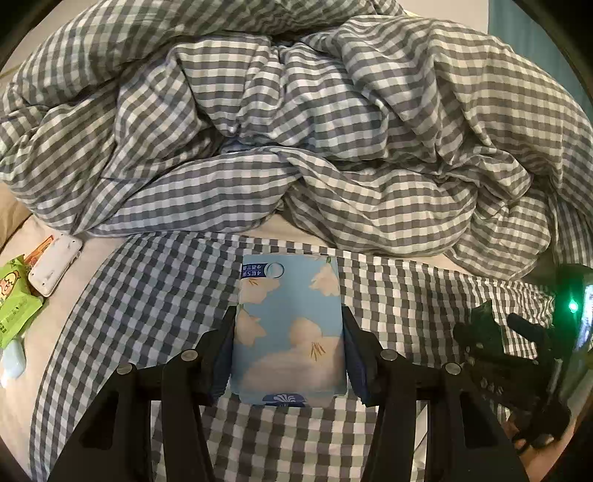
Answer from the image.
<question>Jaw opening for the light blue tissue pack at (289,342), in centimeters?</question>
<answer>4.8cm or so.</answer>
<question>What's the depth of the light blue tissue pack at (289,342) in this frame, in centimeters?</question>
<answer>Estimated at 9.5cm.</answer>
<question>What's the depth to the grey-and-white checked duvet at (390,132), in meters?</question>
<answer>Roughly 0.192m from the viewpoint.</answer>
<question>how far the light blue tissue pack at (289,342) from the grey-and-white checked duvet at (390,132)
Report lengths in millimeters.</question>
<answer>~214mm</answer>
